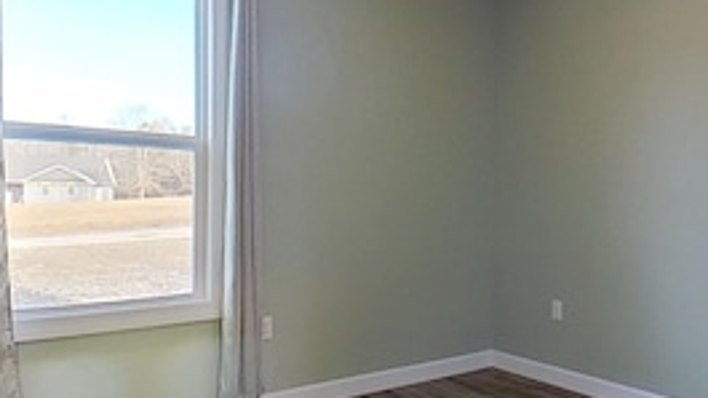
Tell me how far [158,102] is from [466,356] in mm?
2450

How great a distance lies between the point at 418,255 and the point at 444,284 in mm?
298

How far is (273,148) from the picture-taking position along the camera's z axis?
3657 mm

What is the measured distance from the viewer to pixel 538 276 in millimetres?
4131

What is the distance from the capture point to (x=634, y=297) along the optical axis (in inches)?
136

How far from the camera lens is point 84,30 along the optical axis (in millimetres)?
3256

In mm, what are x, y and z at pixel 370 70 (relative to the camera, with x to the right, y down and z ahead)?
(134, -731, 4018)

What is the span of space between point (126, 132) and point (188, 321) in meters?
0.95

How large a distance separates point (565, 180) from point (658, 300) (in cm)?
98

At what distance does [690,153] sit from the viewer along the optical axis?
3217mm

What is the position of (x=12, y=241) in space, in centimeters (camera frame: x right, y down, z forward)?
(-138, 20, 298)

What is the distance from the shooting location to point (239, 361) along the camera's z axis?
11.1ft

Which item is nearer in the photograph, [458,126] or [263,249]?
[263,249]

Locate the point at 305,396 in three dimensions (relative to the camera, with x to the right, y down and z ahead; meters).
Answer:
(-0.25, 1.12, 3.67)

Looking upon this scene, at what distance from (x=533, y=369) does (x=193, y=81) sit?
104 inches

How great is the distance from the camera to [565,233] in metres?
3.95

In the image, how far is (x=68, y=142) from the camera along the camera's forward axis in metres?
3.17

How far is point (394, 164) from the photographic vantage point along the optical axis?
4.09 metres

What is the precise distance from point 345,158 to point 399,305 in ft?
3.16
